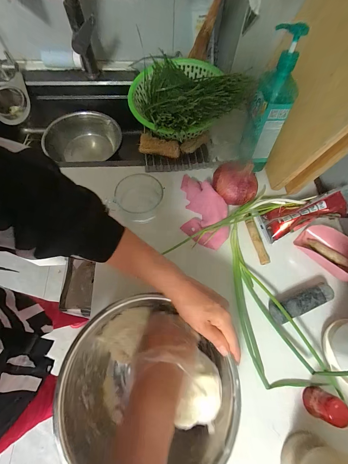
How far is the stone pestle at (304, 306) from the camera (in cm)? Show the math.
Opposite edges: (270, 314), (334, 292)
Real size ≈ 13.8 cm
Apparent size = sqrt((334 - 270)^2 + (314 - 292)^2) = 68 px
Focal length ≈ 210 px
Depth = focal length * real size / apparent size = 210 * 13.8 / 68 = 42.6 cm
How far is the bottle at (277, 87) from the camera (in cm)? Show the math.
Opposite edges: (301, 22), (253, 171)
Real size ≈ 34.9 cm
Apparent size = sqrt((301 - 253)^2 + (171 - 22)^2) = 157 px
Depth = focal length * real size / apparent size = 210 * 34.9 / 157 = 46.7 cm
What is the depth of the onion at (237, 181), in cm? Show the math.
Opposite edges: (211, 183), (258, 183)
Real size ≈ 11.2 cm
Apparent size = 258 - 211 = 47 px
Depth = focal length * real size / apparent size = 210 * 11.2 / 47 = 50.0 cm
